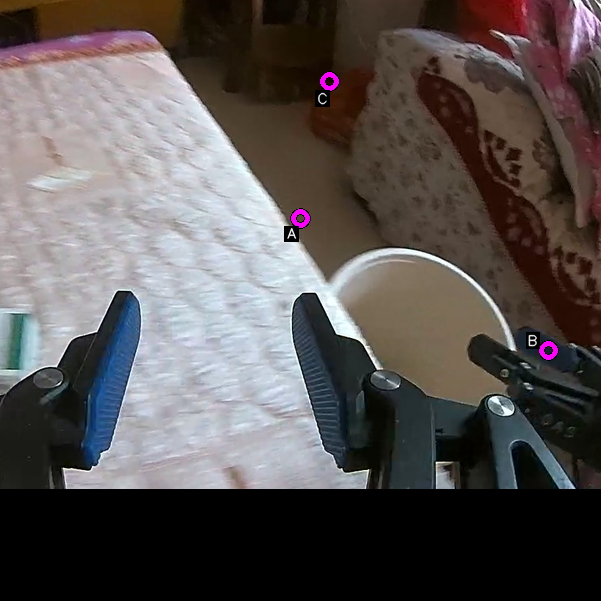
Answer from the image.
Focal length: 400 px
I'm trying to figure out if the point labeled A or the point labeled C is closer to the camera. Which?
the point labeled A
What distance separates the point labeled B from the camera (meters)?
0.252 meters
